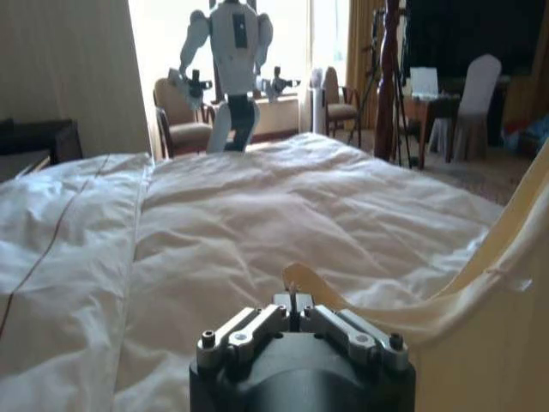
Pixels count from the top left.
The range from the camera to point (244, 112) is 1.79m.
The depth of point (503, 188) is 2.75m.
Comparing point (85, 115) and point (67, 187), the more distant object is point (85, 115).
